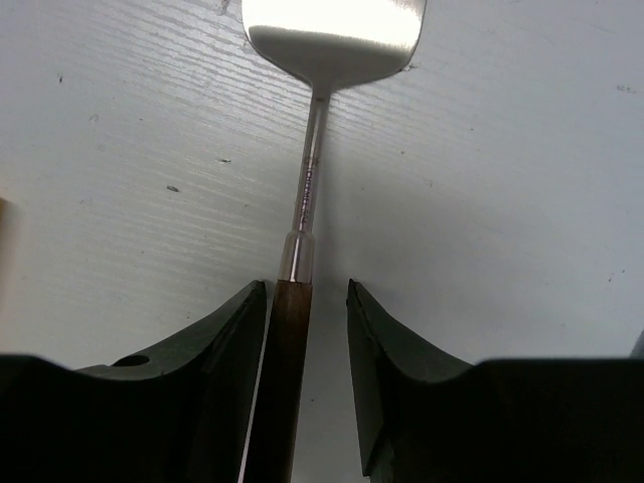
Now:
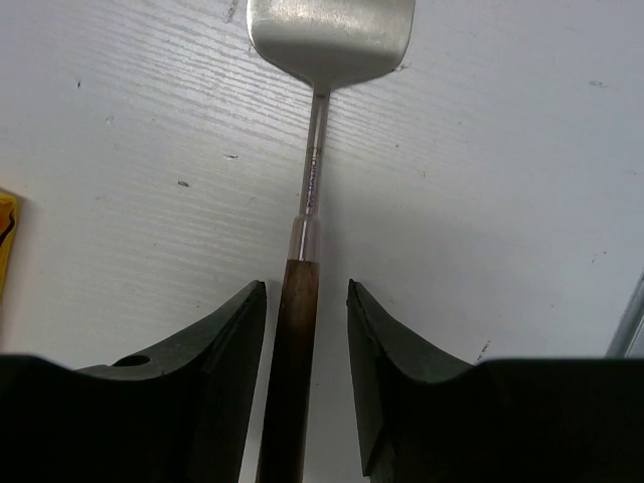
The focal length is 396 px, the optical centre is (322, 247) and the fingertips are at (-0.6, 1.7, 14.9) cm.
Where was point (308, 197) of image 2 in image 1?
[302, 212]
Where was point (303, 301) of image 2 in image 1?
[294, 322]
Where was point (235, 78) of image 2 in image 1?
[229, 76]
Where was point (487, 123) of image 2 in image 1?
[502, 129]
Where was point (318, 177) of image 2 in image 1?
[314, 189]
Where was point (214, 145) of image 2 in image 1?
[206, 148]
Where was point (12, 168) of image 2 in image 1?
out of view
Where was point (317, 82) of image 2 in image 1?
[316, 83]
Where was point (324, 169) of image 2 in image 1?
[322, 177]
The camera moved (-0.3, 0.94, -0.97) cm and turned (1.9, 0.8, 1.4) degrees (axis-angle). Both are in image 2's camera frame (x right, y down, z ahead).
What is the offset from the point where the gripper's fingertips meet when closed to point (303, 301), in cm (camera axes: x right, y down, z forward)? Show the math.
In image 1: (294, 322)
Lens distortion: small
Corrected for the turn = (294, 322) rotated by (-1.9, -0.8, -1.4) degrees = (290, 337)
Parallax in y = 337 - 301 = 36 px
Pixels from centre = 337 - 247 = 90 px
Depth = (focal length · move down - pixels from centre · move ahead) / parallax = (396 · 0.94 - 90 · (-0.97)) / 36 = (372.24 - (-87.3)) / 36 = 459.54 / 36 = 12.8 cm
Right of the camera = (x - centre x) · depth / focal length = (303 - 322) · 12.8 / 396 = -0.6 cm
Down from the camera = (y - centre y) · depth / focal length = (301 - 247) · 12.8 / 396 = 1.7 cm
From the fingertips = (right, down, depth) - fingertips = (-0.6, 1.7, 12.8) - (-0.6, 1.7, 14.9) = (0.0, 0.0, -2.1) cm
Between the fingers? maybe
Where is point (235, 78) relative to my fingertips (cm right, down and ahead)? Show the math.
In image 1: (229, 76)
Lens distortion: small
Corrected for the turn = (229, 76) rotated by (-1.9, -0.8, -1.4) degrees = (220, 93)
Parallax in x = 220 - 235 = -15 px
Pixels from centre = 220 - 322 = -102 px
Depth = (focal length · move right - pixels from centre · move ahead) / parallax = (396 · (-0.3) - (-102) · (-0.97)) / (-15) = (-118.8 - 98.94) / (-15) = -217.74 / (-15) = 14.5 cm
Right of the camera = (x - centre x) · depth / focal length = (235 - 322) · 14.5 / 396 = -3.2 cm
Down from the camera = (y - centre y) · depth / focal length = (78 - 247) · 14.5 / 396 = -6.2 cm
From the fingertips = (right, down, depth) - fingertips = (-3.2, -6.2, 14.5) - (-0.6, 1.7, 14.9) = (-2.6, -7.9, -0.4) cm
Between the fingers? no
